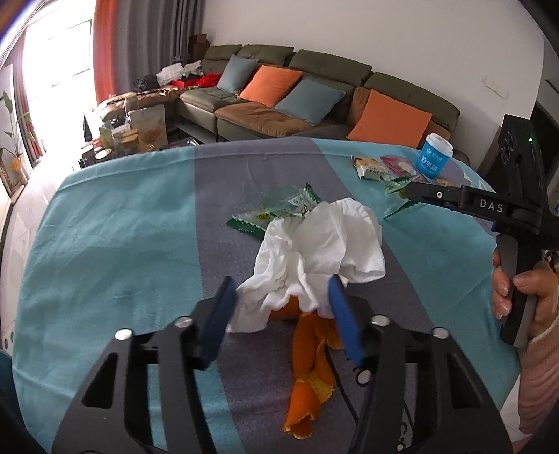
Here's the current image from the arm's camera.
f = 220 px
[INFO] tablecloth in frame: true
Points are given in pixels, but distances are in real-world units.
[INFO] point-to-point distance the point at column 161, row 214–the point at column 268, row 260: 10.8 cm
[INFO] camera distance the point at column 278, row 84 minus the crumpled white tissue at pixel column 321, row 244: 136.9 cm
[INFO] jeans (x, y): not in view
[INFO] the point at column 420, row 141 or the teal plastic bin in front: not found
